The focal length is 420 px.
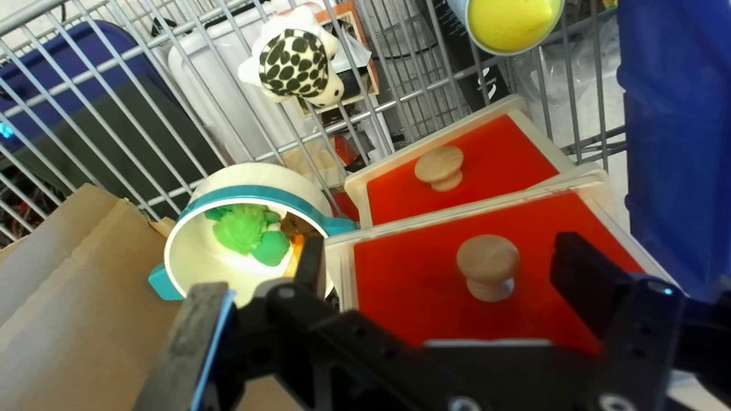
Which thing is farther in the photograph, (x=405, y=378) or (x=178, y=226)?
(x=178, y=226)

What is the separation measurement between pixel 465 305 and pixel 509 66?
684mm

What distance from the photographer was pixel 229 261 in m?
0.344

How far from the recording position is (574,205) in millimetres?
196

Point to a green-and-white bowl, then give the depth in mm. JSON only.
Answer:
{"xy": [265, 178], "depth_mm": 300}

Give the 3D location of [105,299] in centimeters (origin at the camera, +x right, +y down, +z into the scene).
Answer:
(-18.9, 6.9, 30.6)

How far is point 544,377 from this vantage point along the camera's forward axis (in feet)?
0.283

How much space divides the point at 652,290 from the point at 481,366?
0.198 feet

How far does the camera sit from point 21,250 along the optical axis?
26.9 cm

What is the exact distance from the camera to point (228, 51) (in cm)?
65.9

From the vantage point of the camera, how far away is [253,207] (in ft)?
1.058

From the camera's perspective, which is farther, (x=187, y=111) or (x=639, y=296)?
(x=187, y=111)

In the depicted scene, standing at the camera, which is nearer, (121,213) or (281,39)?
(281,39)

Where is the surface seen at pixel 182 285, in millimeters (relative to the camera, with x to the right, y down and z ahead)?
(-135, 59, 310)

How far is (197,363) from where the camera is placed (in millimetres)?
88

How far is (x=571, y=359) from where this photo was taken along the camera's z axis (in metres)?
0.091

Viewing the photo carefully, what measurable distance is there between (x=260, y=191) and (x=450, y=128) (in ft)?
0.474

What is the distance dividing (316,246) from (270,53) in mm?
158
